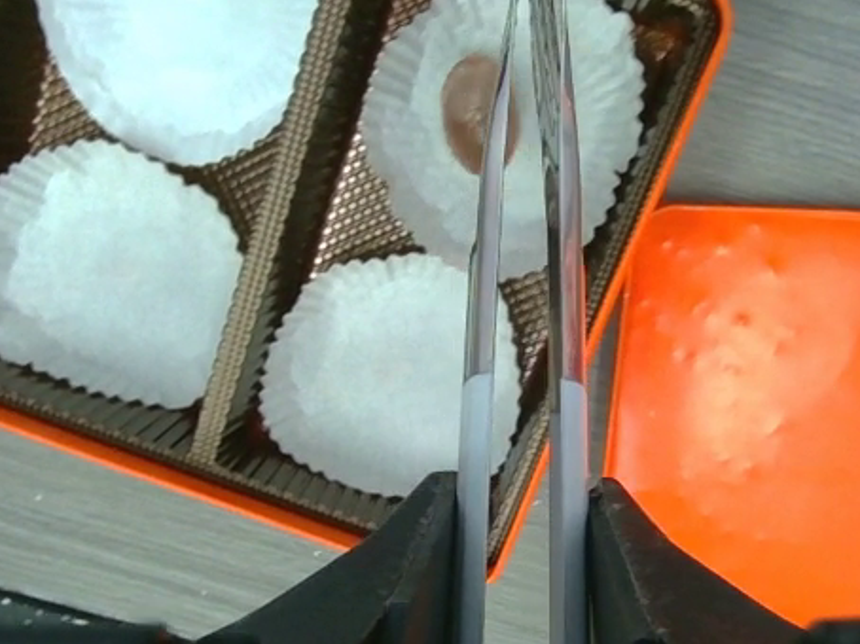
**With the gripper at the image centre, which of its sides is more likely to bump the white paper cup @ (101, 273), right or left?**
left

**Is a small leftward camera yaw a good way to centre the white paper cup?**
yes

